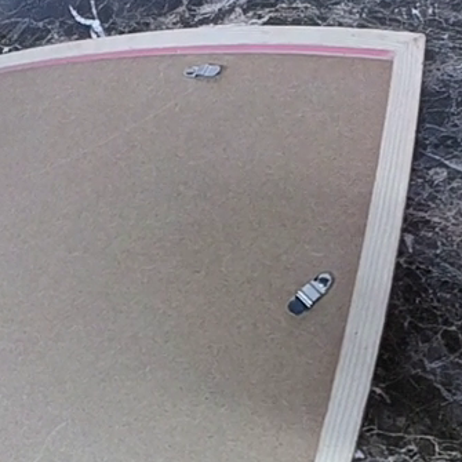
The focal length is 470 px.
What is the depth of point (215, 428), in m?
0.195
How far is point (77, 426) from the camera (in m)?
0.213
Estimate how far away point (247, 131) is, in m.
0.222
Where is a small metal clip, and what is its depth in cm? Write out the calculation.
Pixel: (317, 287)
Edge pixels: (291, 312), (330, 273)
Apparent span = √((330 - 291)² + (312 - 273)²) = 55 px
Physical span ≈ 2.3 cm
Depth = focal length × physical span / apparent span = 470 × 2.3 / 55 = 19.7 cm
